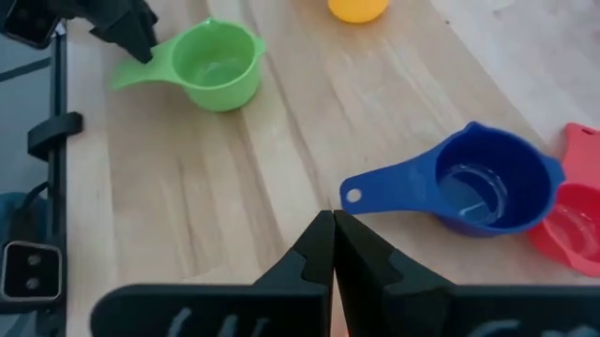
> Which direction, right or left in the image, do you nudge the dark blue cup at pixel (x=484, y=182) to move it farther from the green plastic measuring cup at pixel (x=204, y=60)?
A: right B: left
A: right
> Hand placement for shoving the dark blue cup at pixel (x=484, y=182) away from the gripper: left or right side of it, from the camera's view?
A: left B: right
A: left
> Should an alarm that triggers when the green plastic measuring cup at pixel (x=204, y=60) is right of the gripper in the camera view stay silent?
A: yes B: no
A: yes
